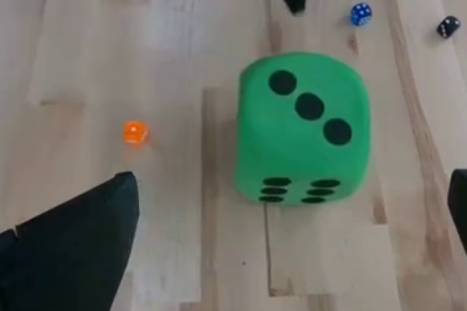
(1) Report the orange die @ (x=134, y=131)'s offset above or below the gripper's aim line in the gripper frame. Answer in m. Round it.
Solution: Down: 0.06 metres
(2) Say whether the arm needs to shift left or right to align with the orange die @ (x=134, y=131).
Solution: Left
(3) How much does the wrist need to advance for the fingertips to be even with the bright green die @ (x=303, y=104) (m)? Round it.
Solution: 0.14 metres
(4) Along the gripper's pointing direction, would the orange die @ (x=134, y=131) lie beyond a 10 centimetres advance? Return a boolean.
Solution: True
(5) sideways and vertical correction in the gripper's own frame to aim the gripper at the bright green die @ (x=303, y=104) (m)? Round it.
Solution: Right: 0.01 metres; down: 0.02 metres
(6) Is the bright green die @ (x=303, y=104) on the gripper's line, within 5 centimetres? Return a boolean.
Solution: True
